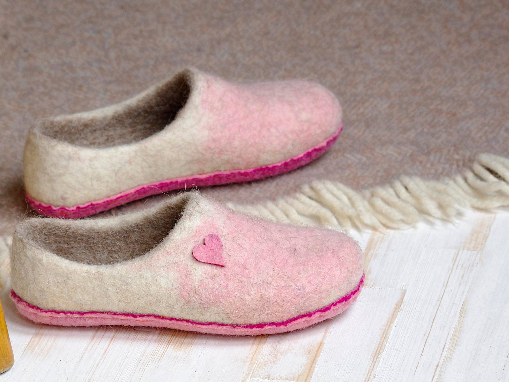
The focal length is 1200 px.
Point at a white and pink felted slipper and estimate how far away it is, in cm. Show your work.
Pixel: (185, 270)
Opposite edges: (13, 267), (362, 273)
Apparent size = √((362 − 13)² + (273 − 267)²) = 349 px
True size ≈ 25.5 cm
Distance from the camera = focal length × true size ÷ apparent size = 1200 × 25.5 ÷ 349 = 87.7 cm
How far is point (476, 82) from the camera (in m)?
1.169
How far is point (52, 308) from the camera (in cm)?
89.3
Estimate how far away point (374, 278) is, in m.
0.934
